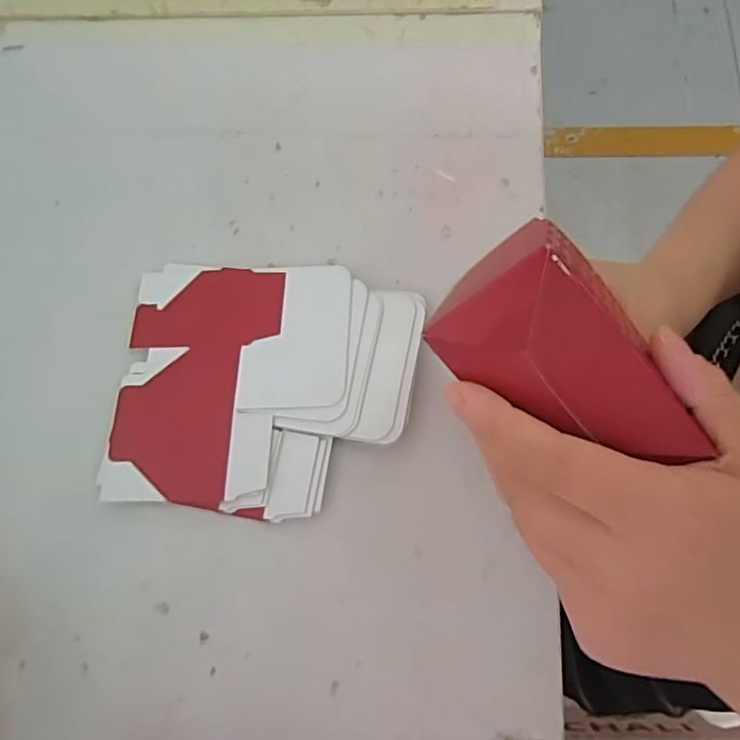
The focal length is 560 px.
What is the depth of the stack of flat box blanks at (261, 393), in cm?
35.2
